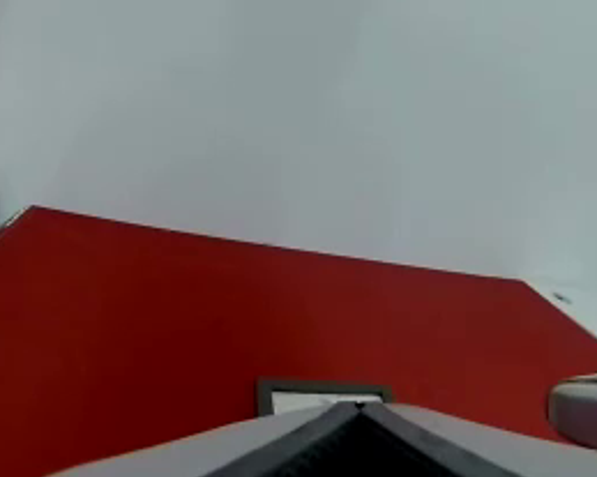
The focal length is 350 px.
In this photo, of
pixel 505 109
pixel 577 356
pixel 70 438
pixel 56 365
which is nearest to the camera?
pixel 70 438

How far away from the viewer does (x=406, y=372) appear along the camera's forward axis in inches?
16.71

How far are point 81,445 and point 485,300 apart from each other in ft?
2.45

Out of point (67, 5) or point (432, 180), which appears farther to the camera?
point (432, 180)

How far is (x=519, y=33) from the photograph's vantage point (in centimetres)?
60.9

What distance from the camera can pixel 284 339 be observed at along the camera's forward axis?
43.4cm

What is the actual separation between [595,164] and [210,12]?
1.03 metres

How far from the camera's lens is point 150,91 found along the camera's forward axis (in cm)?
54.4

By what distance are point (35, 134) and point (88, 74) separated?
0.14 metres

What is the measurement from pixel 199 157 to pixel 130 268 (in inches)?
8.90

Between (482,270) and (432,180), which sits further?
(482,270)

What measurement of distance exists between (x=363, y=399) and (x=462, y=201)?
1.851 ft

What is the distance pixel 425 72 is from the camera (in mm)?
615

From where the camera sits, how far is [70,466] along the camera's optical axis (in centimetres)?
21.9

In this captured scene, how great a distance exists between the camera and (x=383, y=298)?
602 mm

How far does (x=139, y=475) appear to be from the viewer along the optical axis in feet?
0.20

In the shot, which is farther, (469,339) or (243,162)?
(243,162)

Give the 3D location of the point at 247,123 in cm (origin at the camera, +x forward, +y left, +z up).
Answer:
(59.6, 9.1, 20.0)

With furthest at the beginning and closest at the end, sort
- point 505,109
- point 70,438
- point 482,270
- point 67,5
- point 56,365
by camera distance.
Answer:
point 482,270 > point 505,109 > point 67,5 > point 56,365 > point 70,438

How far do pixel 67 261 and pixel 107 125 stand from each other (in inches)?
9.35

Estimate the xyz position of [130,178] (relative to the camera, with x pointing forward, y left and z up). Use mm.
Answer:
(591, 295, 103)

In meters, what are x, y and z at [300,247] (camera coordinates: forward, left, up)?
(0.707, -0.004, -0.019)

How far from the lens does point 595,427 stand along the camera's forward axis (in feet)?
0.33
